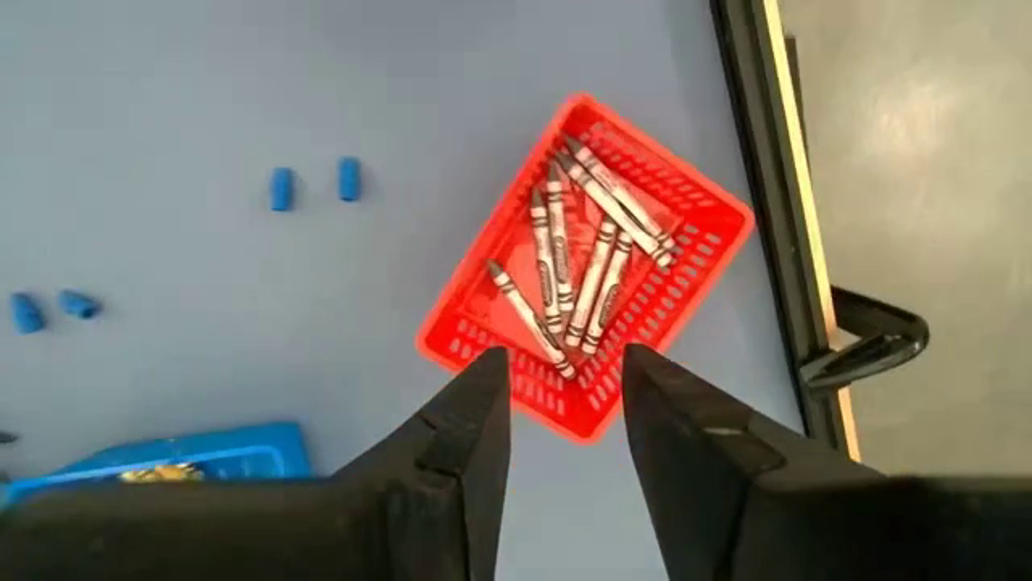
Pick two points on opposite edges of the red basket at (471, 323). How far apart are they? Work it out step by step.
Physical size ~ 11.4 cm
Opposite edges: (492, 214), (671, 340)
Size in the image = sqrt((671 - 492)**2 + (340 - 214)**2) = 219 px
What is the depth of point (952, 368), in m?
1.283
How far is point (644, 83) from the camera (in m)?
0.302
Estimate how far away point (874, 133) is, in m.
1.153
